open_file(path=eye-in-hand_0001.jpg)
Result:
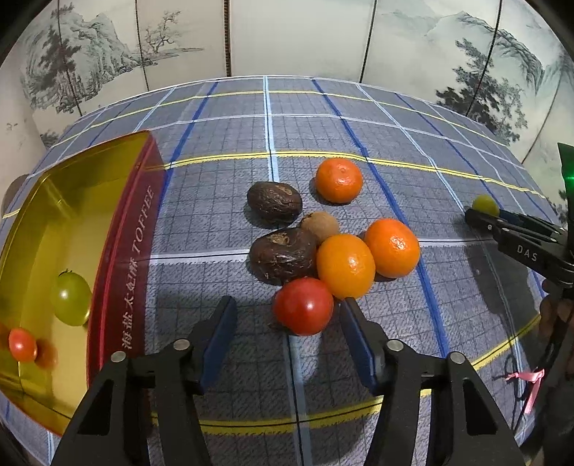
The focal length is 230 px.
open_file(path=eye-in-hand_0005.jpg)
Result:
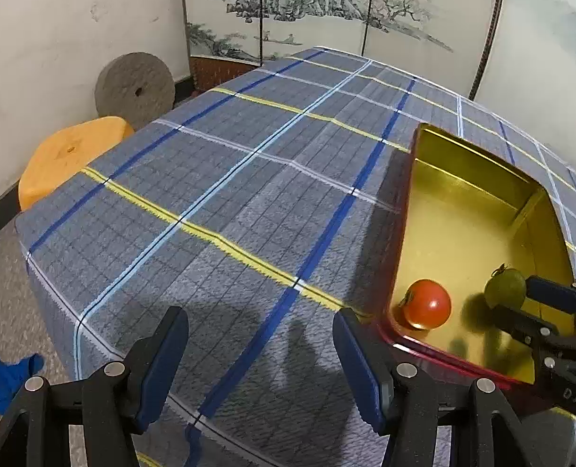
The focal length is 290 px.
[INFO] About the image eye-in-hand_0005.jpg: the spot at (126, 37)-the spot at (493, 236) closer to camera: spot at (493, 236)
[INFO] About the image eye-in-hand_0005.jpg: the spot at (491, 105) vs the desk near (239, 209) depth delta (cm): 47.2
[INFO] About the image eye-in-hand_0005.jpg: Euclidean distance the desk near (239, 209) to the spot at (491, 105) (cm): 93.4
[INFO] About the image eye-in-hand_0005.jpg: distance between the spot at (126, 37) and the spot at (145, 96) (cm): 35.7
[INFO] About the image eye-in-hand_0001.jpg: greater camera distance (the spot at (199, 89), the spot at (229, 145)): spot at (199, 89)
